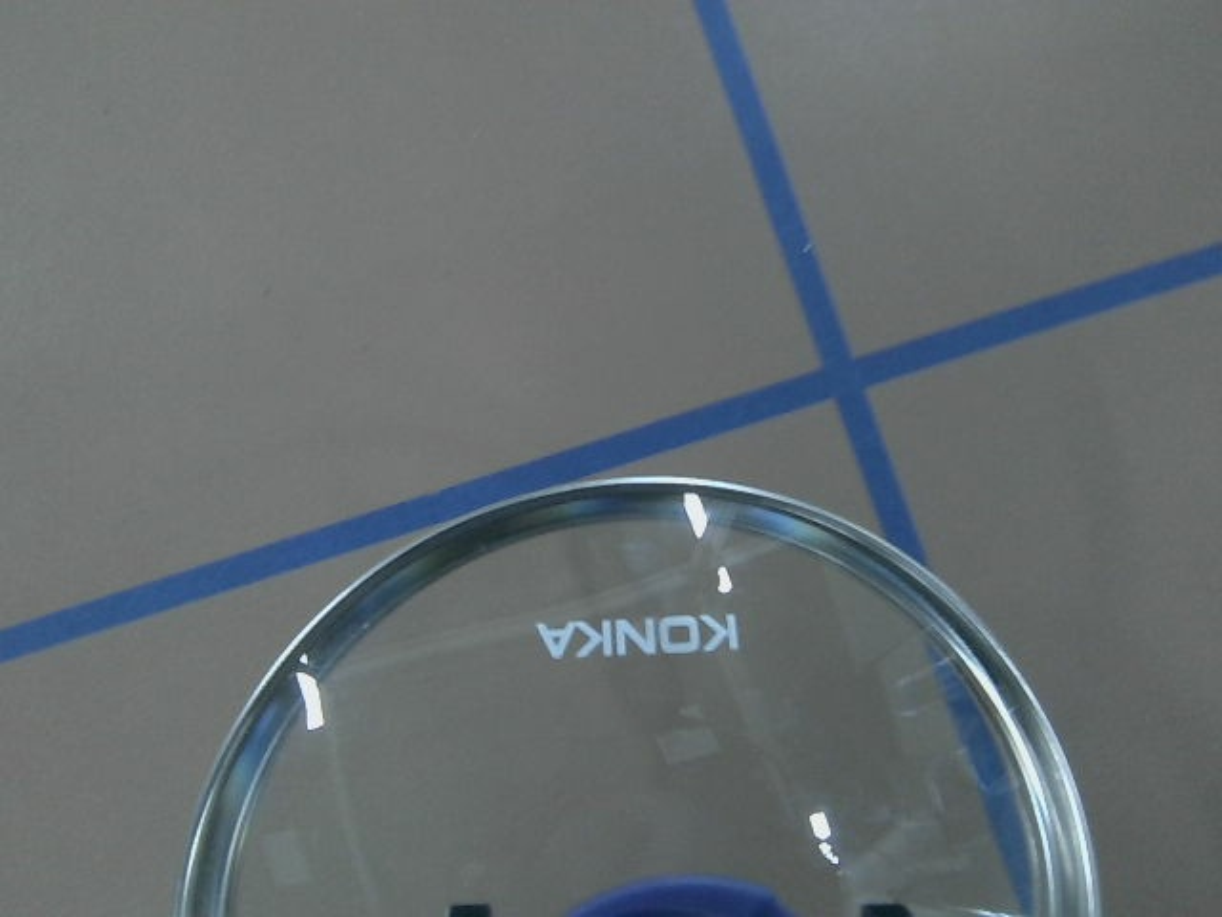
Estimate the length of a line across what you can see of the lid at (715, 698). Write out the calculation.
True size ≈ 17.0 cm
Opposite edges: (252, 698), (1032, 698)
Size in pixels = 1032 - 252 = 780 px
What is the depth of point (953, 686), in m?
0.204
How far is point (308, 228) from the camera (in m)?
0.284
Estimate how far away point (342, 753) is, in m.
0.206
